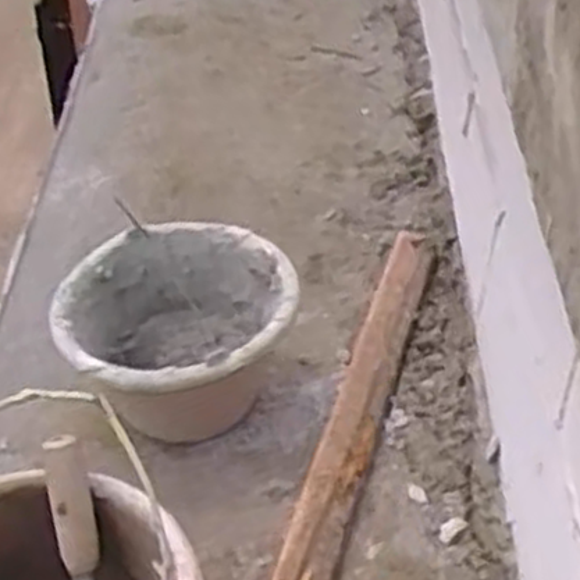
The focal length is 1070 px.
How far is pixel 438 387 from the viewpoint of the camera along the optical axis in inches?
49.37

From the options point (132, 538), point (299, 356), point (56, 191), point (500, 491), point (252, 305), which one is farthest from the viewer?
point (56, 191)

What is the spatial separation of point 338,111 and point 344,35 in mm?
254

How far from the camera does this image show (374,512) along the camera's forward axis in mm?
1129

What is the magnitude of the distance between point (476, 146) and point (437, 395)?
1.155ft

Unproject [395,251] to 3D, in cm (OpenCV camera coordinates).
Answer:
(14.0, -5.1, 141.5)

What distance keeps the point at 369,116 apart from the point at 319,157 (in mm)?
176

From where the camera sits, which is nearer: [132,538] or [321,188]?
[132,538]

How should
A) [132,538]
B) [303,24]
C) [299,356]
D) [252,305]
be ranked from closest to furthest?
[132,538] → [252,305] → [299,356] → [303,24]

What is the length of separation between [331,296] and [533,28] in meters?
0.505

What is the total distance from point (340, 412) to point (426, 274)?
0.935 feet

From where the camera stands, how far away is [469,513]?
1119 mm

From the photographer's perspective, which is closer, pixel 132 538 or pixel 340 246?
pixel 132 538

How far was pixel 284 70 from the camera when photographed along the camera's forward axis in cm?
185.9

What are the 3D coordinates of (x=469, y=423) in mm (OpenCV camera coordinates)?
(203, 151, 1202)

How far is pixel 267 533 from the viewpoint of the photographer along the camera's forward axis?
1.102 meters

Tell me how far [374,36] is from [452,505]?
41.29 inches

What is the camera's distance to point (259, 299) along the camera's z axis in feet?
3.991

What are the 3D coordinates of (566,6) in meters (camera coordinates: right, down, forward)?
(0.222, -0.228, 0.866)

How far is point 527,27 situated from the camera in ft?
3.338

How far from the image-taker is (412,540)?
1105 mm

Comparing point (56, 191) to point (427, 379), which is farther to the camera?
point (56, 191)

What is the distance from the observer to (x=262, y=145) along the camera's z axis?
5.637 ft
